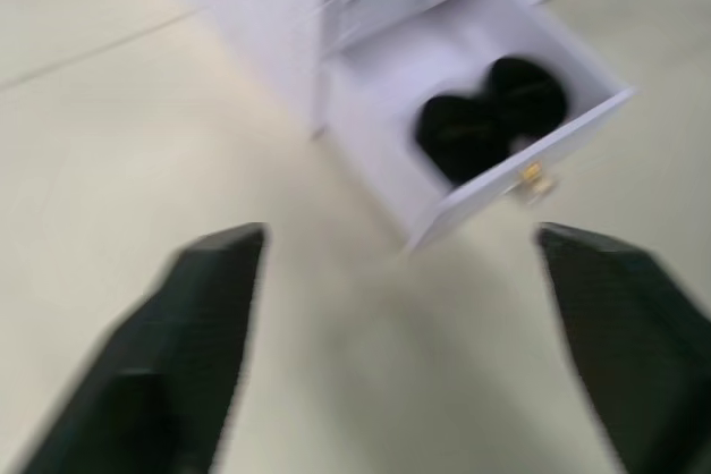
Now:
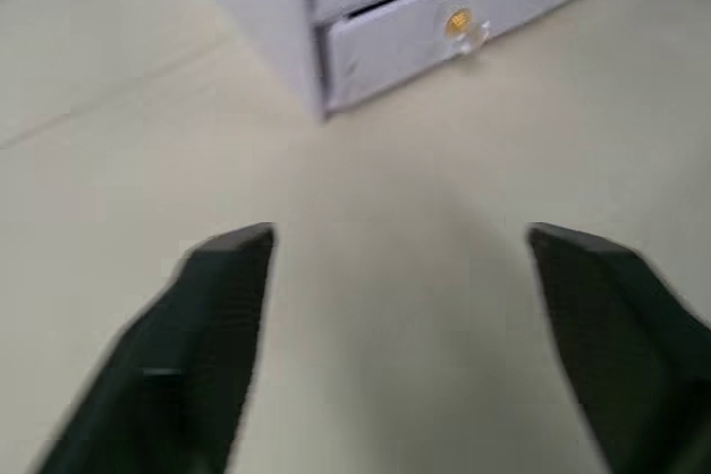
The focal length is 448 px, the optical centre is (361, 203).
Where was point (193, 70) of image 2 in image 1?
[157, 38]
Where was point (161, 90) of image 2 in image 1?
[126, 55]
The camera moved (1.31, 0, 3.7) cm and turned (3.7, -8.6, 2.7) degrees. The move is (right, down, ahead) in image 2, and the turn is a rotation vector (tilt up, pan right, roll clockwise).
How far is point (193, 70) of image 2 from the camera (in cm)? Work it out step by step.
In image 1: (157, 38)
Lens distortion: small
Without the rotation = (157, 38) rotated by (-3.7, 8.6, -2.7) degrees = (230, 86)
Shift in x = 230 - 193 = 37 px
Pixels from centre = 230 - 361 = -131 px
Depth = (focal length * move right - pixels from centre * move ahead) / shift = (448 * 1.31 - (-131) * 3.7) / 37 = (586.88 - (-484.7)) / 37 = 1071.58 / 37 = 29.0 cm
